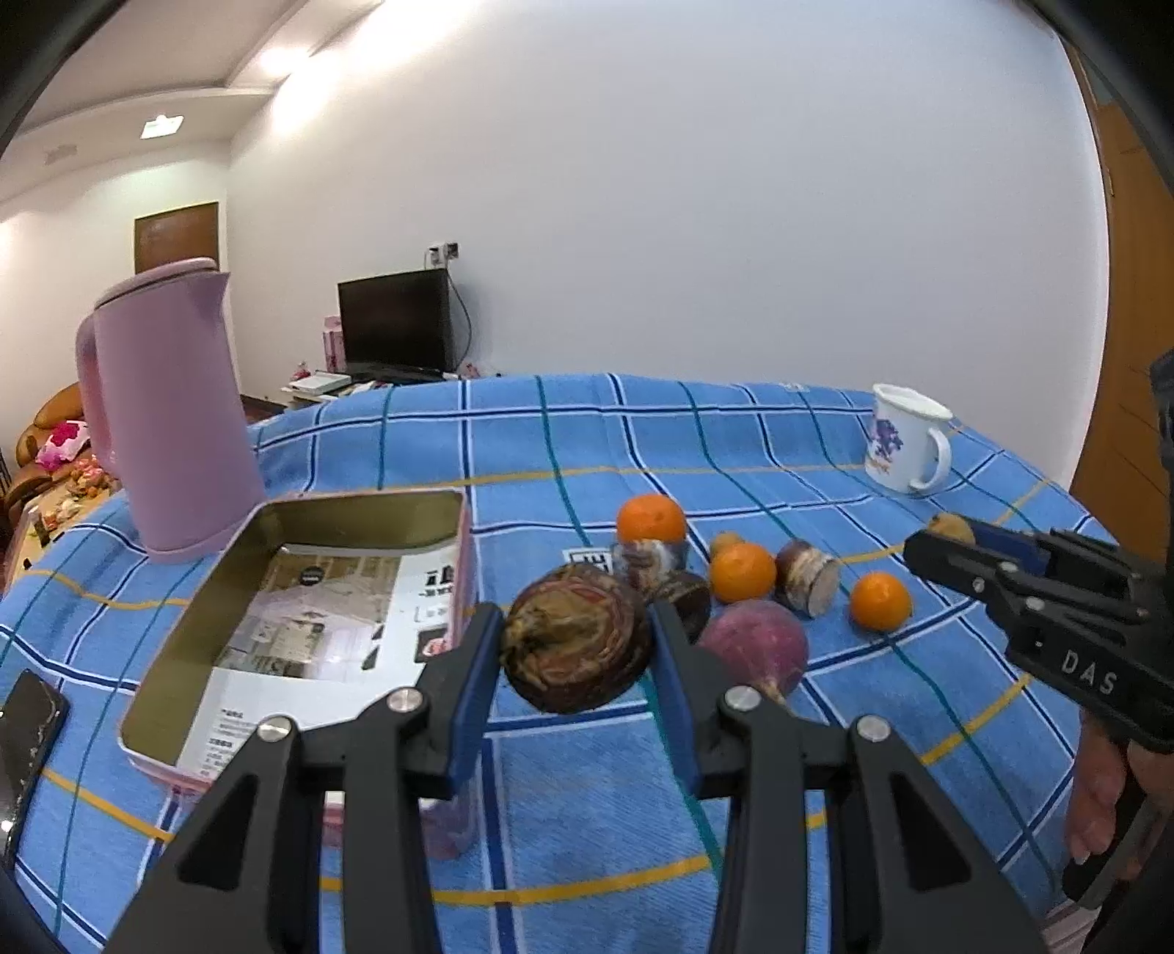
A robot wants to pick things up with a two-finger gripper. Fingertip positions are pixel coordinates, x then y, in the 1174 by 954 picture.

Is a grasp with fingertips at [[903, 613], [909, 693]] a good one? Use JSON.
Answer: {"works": false, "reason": "finger_hits_object"}

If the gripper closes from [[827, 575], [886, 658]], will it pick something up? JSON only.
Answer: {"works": false, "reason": "blocked"}

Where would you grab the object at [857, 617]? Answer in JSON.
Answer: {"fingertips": [[847, 575], [901, 657]]}

